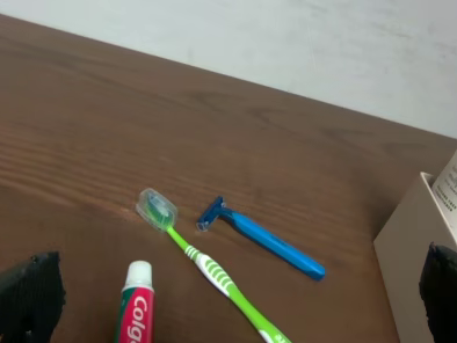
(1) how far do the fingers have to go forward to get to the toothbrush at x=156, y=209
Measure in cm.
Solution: 18.5 cm
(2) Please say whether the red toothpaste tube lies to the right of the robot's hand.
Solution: no
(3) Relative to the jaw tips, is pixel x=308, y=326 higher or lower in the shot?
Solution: lower
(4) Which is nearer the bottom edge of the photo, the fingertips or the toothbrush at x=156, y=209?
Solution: the fingertips
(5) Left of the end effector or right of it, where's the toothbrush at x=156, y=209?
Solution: left
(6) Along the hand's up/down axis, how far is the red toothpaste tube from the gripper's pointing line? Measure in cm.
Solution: 12.3 cm down
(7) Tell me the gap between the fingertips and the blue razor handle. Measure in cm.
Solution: 23.5 cm
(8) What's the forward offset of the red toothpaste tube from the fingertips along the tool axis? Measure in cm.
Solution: 10.0 cm
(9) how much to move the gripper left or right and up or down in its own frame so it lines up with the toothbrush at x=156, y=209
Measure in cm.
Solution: 6.6 cm left; 12.1 cm down
